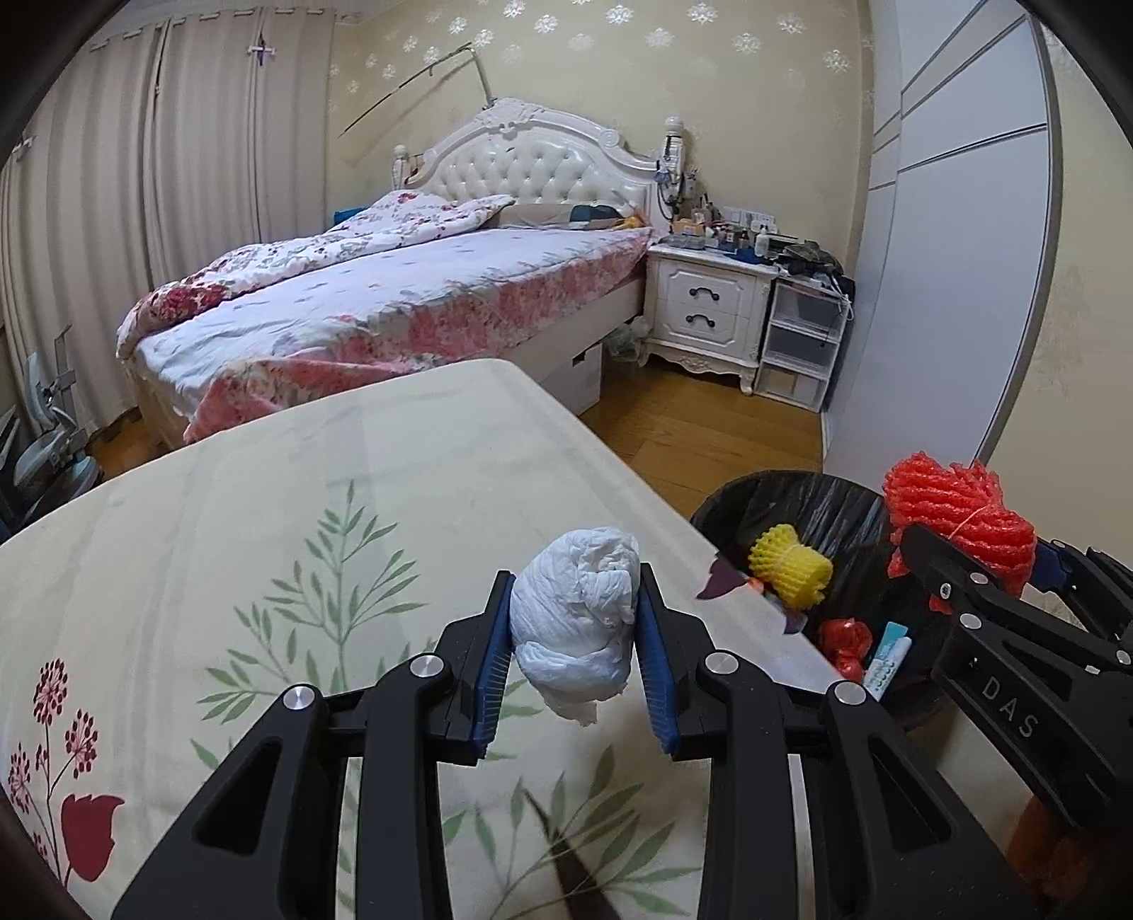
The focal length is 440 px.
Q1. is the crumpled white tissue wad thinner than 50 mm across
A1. Yes

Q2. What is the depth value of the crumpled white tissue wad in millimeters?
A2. Approximately 93 mm.

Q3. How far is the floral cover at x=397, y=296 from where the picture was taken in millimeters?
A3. It's about 715 mm away.

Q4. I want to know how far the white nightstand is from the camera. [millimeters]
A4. Somewhere near 1646 mm.

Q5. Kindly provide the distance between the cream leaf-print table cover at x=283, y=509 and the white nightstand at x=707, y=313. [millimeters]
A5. Around 1738 mm, point to point.

